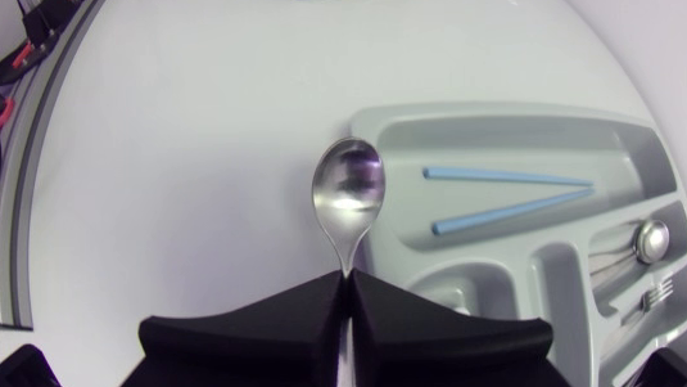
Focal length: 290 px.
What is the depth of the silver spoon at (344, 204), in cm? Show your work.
Actual size ≈ 2.5 cm
Edge pixels: (313, 189), (374, 219)
Size in pixels = √((374 - 313)² + (219 - 189)²) = 68 px
Distance = focal length · actual size / size in pixels = 290 · 2.5 / 68 = 10.7 cm
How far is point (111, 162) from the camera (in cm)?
16.5
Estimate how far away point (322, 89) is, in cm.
20.2
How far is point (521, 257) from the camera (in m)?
0.13
